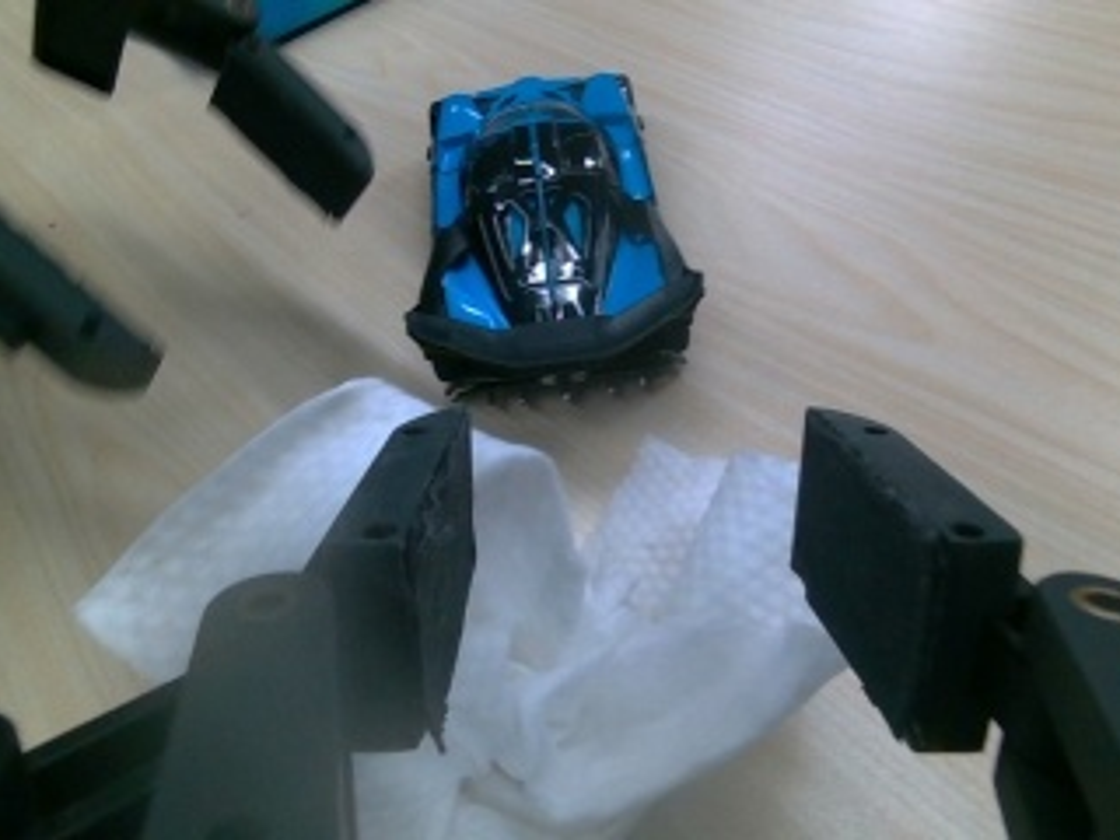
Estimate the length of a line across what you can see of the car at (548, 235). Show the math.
Physical size ≈ 6.1 cm
Edges: (431, 241), (665, 230)
Size in the image = √((665 - 431)² + (241 - 230)²) = 234 px
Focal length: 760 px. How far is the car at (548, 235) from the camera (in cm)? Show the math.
Depth = focal length · physical size / size in the image = 760 · 6.1 / 234 = 19.8 cm
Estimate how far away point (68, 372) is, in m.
0.138
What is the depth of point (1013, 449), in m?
0.172
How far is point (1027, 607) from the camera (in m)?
0.064
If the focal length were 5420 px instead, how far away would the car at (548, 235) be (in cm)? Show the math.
Depth = focal length · physical size / size in the image = 5420 · 6.1 / 234 = 141.3 cm
